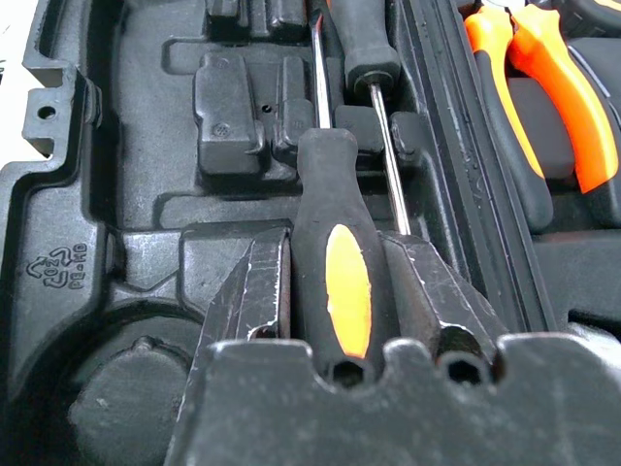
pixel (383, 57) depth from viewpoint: 6 in.
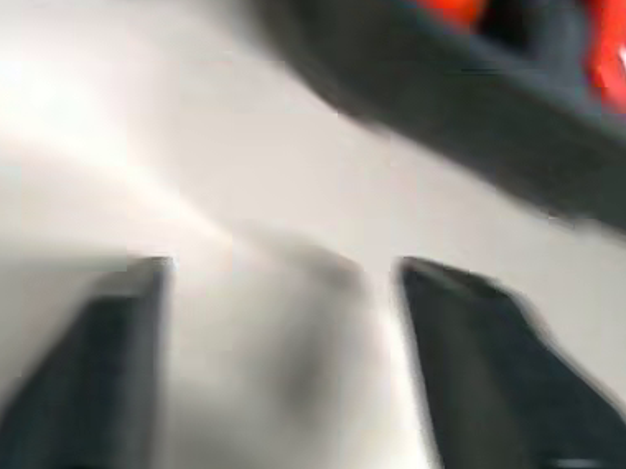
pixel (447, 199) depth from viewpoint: 5 in.
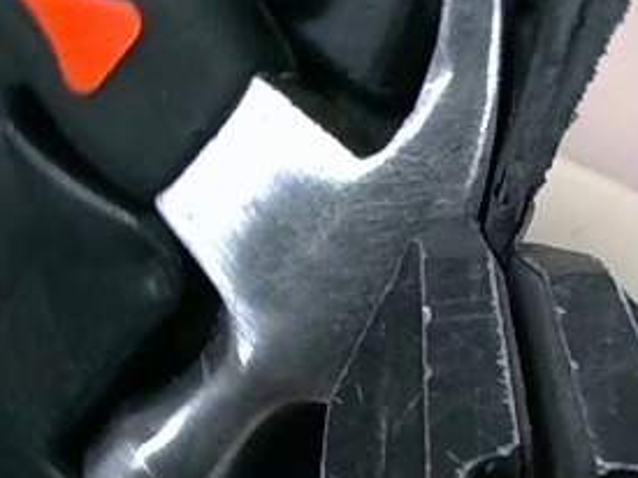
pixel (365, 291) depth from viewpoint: 4 in.
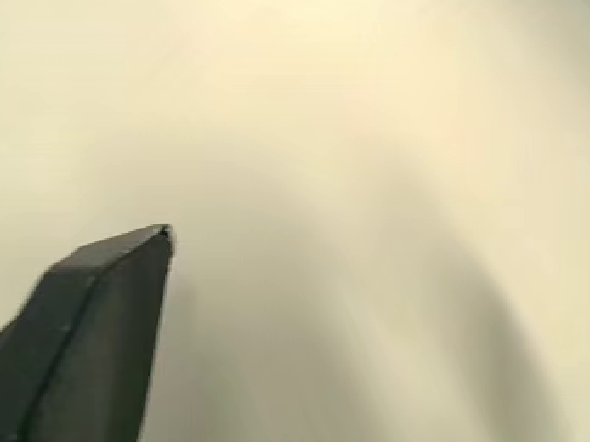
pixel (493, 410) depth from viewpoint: 5 in.
